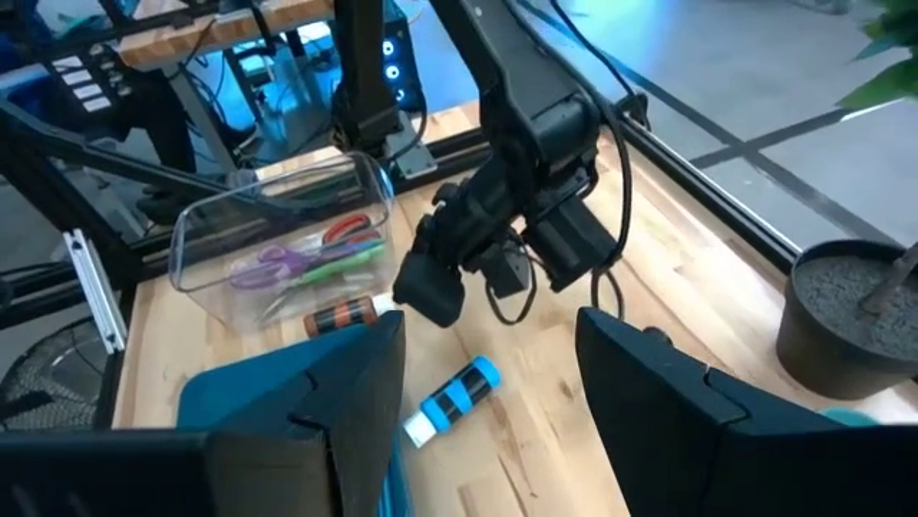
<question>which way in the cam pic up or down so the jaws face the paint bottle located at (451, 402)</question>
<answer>Down</answer>
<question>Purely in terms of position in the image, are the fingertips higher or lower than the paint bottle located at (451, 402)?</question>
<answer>Higher</answer>
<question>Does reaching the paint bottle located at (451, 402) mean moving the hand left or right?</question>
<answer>Left</answer>
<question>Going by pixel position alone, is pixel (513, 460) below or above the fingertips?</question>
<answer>Below</answer>
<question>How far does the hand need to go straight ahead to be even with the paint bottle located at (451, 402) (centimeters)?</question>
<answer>About 25.2 cm</answer>
